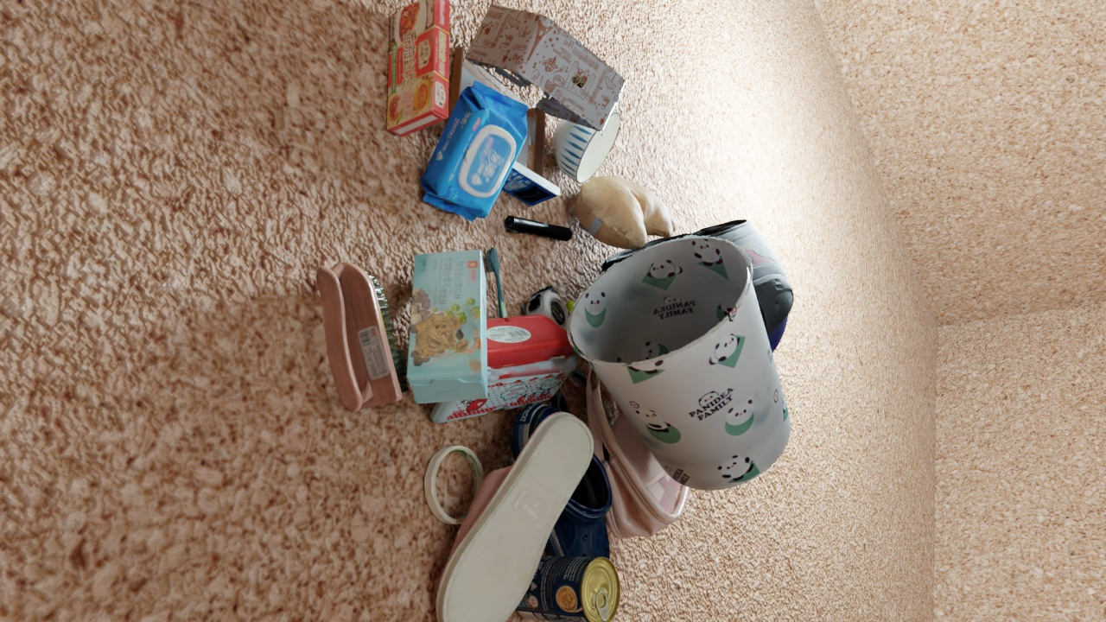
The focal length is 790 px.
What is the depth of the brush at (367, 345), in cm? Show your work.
Edges: (344, 262), (373, 407)
Real size across the line of sight ≈ 14.4 cm
Size in pixels = √((373 − 344)² + (407 − 262)²) = 148 px
Distance from the camera = focal length × real size / size in pixels = 790 × 14.4 / 148 = 76.9 cm
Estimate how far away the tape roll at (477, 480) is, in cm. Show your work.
Edges: (453, 445), (453, 525)
Real size across the line of sight ≈ 8.9 cm
Size in pixels = 525 − 445 = 80 px
Distance from the camera = focal length × real size / size in pixels = 790 × 8.9 / 80 = 87.9 cm
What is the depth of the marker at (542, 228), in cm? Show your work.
Edges: (504, 222), (572, 236)
Real size across the line of sight ≈ 9.6 cm
Size in pixels = √((572 − 504)² + (236 − 222)²) = 69 px
Distance from the camera = focal length × real size / size in pixels = 790 × 9.6 / 69 = 109.9 cm
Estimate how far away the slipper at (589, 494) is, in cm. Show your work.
Edges: (539, 403), (592, 557)
Real size across the line of sight ≈ 20.4 cm
Size in pixels = √((592 − 539)² + (557 − 403)²) = 163 px
Distance from the camera = focal length × real size / size in pixels = 790 × 20.4 / 163 = 98.9 cm
